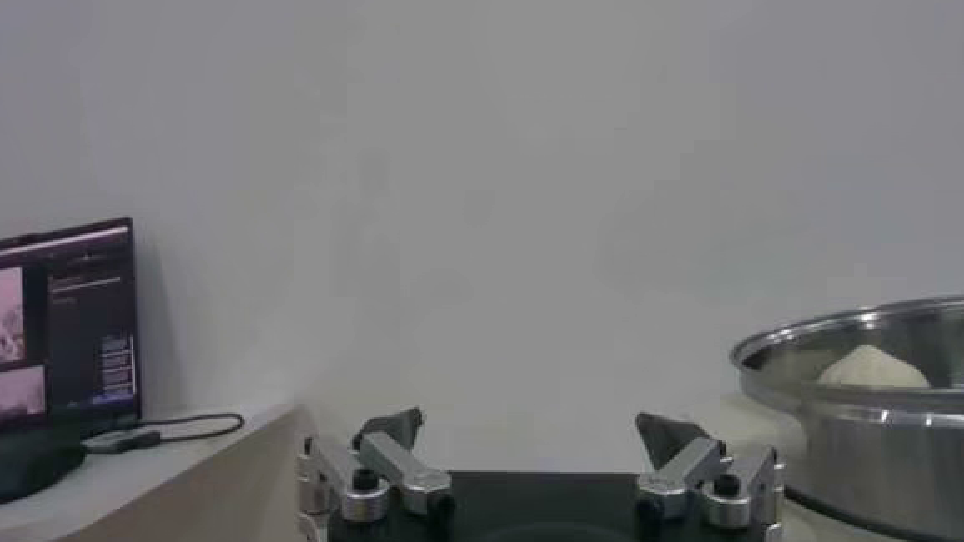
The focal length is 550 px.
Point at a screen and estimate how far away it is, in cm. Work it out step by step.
Location: (49, 344)
Opposite edges: (49, 232), (58, 424)
Apparent span = sqrt((58 - 49)**2 + (424 - 232)**2) = 192 px
Real span ~ 24.0 cm
Distance = focal length * real span / apparent span = 550 * 24.0 / 192 = 68.8 cm
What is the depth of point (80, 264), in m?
0.683
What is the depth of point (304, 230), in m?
0.693
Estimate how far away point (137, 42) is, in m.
0.712
